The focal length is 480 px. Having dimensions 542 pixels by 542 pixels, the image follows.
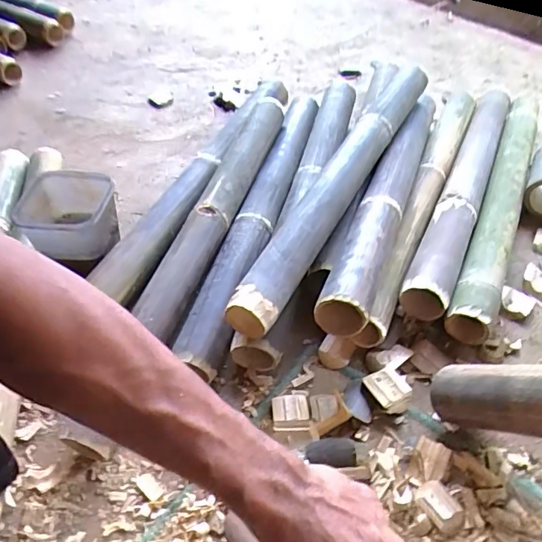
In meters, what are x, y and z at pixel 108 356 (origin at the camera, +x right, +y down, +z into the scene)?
(-0.095, 0.050, 0.279)

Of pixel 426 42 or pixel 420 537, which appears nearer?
pixel 420 537

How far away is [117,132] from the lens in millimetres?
962

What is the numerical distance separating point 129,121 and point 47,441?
685 millimetres

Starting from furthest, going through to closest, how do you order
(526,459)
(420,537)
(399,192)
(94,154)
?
(94,154) > (399,192) > (526,459) > (420,537)

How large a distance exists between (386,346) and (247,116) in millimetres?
492

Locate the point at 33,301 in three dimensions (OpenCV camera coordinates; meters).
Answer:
(-0.131, 0.017, 0.263)

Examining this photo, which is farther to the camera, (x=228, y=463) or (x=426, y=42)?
(x=426, y=42)

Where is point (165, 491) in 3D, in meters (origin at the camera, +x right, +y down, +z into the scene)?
(-0.117, 0.244, 0.521)

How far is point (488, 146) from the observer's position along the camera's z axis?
0.86m

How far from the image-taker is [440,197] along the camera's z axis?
0.77m

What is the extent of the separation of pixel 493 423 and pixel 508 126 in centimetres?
62.9

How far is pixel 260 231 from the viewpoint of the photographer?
71.0 centimetres

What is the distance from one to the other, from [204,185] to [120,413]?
1.743ft

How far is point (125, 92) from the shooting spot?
1063 millimetres

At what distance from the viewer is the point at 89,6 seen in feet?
4.50

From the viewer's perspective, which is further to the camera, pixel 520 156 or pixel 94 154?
pixel 94 154

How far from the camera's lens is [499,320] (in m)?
0.65

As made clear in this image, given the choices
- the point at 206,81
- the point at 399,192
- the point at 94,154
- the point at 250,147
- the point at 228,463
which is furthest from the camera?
the point at 206,81

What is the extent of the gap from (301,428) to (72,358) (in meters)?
0.34

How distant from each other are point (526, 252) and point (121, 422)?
690 mm

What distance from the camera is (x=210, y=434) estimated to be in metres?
0.29

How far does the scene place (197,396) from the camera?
1.004 feet
